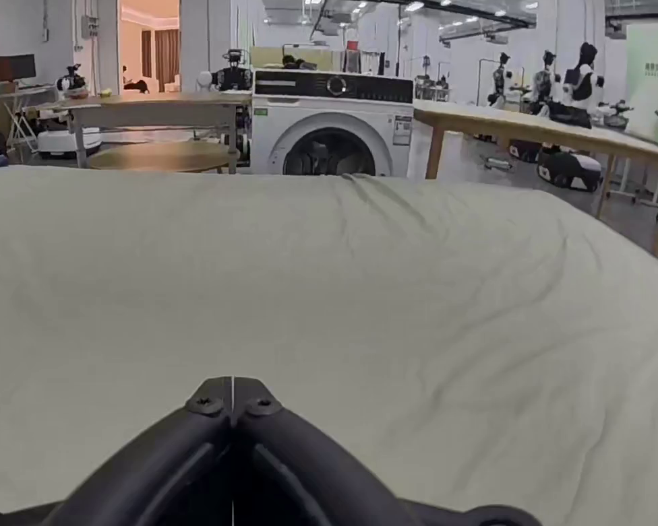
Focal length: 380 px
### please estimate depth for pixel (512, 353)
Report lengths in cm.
39.3 centimetres

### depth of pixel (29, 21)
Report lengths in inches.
146.7 inches

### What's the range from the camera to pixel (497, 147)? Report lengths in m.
5.480 metres

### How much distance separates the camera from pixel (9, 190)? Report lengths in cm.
66.9 centimetres

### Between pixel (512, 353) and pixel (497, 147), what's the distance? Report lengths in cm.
591.9 centimetres

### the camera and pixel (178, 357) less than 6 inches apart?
no

